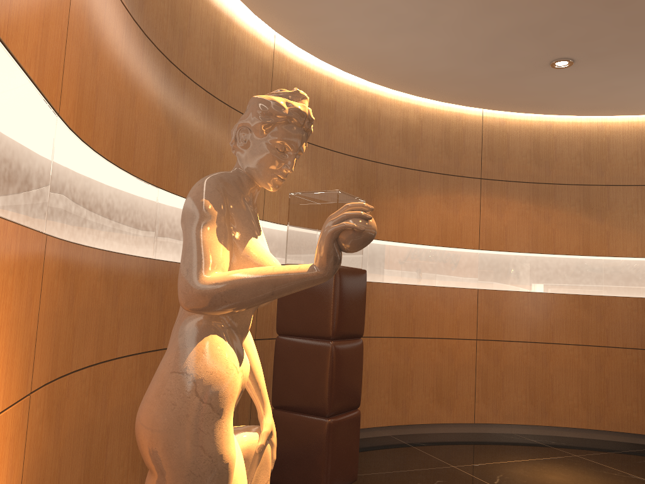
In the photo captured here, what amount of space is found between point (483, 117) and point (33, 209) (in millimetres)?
5086

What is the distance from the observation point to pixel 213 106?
3784 millimetres

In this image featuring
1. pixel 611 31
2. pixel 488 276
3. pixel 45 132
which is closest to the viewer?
pixel 45 132

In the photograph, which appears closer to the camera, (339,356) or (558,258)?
(339,356)

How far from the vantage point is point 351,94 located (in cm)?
521

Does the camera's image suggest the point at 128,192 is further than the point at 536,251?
No

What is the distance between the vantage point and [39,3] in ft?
5.18

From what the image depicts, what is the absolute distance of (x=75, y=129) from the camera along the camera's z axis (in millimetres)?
2094

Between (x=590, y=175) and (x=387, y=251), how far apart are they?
2.38 metres

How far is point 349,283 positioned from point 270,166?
2383 millimetres

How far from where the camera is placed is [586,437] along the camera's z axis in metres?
5.67

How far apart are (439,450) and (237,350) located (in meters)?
4.11

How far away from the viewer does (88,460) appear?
2484mm

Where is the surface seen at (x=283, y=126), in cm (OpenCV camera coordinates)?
(-10, -29, 142)

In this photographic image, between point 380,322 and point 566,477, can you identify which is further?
point 380,322

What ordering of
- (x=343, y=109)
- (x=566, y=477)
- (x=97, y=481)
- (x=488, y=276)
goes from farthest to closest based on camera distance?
(x=488, y=276) > (x=343, y=109) > (x=566, y=477) > (x=97, y=481)

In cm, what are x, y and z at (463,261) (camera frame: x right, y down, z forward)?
(144, 20, 572)

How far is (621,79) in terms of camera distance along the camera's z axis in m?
4.88

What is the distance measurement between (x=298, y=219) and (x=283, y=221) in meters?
0.72

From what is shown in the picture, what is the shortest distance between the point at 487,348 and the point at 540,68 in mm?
2731

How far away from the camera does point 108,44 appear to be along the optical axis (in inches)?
96.3

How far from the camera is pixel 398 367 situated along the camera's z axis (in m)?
5.37

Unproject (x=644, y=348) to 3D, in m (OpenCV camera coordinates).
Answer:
(3.21, 1.07, 5.58)
